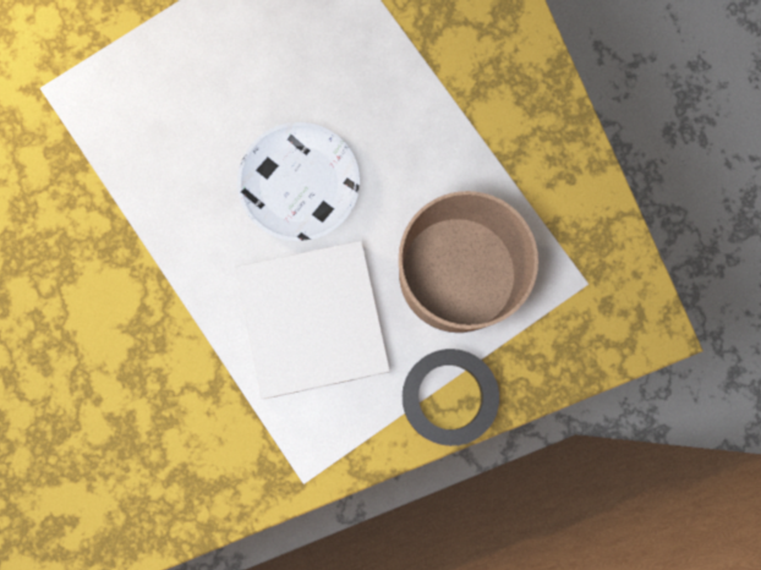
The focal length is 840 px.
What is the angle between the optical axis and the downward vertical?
~9°
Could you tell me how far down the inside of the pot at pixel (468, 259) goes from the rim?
~10.1 centimeters
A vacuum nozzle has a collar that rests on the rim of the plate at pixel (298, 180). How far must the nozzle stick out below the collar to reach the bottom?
~1.2 centimeters
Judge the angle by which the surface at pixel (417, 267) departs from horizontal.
~0°
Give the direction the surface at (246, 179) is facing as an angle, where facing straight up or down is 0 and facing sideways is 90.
~30°
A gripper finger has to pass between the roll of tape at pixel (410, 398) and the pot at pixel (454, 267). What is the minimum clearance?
~2.0 centimeters
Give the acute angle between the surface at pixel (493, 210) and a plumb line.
~3°
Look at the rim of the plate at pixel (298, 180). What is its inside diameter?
~14.1 centimeters
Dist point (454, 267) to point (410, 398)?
~17.0 centimeters
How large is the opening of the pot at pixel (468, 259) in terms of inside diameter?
~14.6 centimeters
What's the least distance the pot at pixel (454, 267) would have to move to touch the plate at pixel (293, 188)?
~7.8 centimeters
